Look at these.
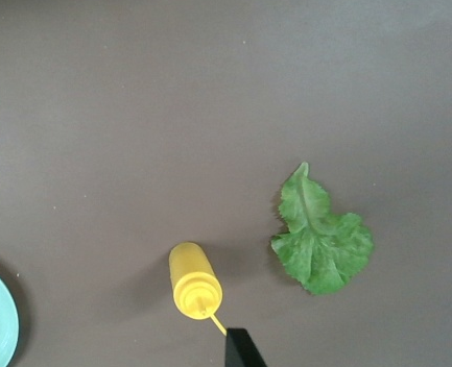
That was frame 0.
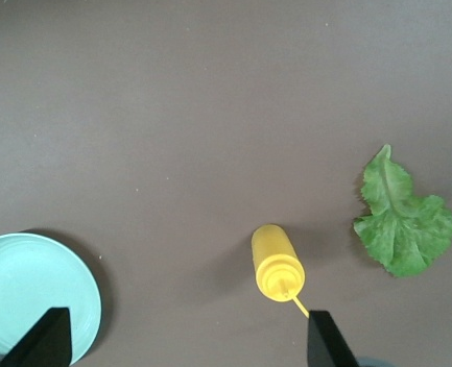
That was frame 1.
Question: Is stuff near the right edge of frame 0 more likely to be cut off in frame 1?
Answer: yes

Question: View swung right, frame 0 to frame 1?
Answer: no

